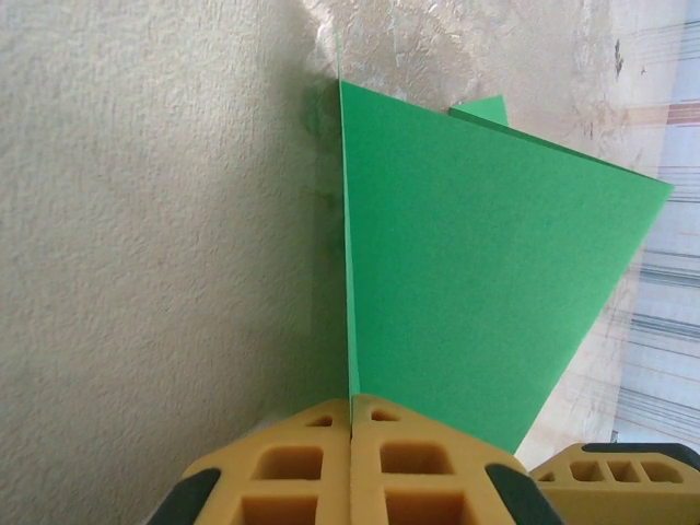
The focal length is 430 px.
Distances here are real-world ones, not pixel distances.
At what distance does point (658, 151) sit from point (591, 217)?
54.4cm

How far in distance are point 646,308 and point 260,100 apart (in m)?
0.69

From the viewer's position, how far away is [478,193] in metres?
0.11

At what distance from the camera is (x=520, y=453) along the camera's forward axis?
268 millimetres

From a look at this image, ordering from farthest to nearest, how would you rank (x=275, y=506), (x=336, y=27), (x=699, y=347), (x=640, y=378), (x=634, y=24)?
(x=640, y=378), (x=699, y=347), (x=634, y=24), (x=336, y=27), (x=275, y=506)

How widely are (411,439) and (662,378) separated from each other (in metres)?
0.70

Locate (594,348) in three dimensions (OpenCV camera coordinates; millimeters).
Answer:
(240, 85, 407)

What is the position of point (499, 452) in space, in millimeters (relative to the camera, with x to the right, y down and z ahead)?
(24, 30, 67)

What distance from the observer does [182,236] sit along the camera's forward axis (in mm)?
78

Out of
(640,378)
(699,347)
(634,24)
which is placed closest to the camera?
(634,24)

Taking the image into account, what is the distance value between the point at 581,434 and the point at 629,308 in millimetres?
221

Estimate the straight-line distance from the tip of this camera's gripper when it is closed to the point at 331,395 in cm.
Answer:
2.5

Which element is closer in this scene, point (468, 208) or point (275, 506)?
point (275, 506)

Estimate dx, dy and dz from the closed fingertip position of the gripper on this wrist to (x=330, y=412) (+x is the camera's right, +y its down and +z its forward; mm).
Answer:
(-4, -4, -11)

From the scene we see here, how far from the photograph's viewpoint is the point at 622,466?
153mm

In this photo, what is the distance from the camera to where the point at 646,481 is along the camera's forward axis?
5.66 inches

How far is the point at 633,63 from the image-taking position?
13.56 inches

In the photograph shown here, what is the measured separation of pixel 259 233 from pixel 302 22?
0.05m

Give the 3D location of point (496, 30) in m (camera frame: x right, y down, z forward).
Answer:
(0.056, -0.086, 0.158)

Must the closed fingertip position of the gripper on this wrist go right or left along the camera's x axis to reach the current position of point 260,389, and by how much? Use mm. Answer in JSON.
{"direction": "left", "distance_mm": 20}

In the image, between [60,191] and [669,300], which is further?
[669,300]

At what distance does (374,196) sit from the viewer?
104 mm

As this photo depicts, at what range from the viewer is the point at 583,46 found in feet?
0.79

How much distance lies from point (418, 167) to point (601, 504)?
0.427 feet

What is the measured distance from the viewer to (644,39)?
36.4cm

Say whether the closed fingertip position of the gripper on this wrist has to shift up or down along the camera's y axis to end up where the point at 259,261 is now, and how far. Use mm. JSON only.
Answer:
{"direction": "up", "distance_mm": 34}

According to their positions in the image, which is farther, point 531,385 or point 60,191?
point 531,385
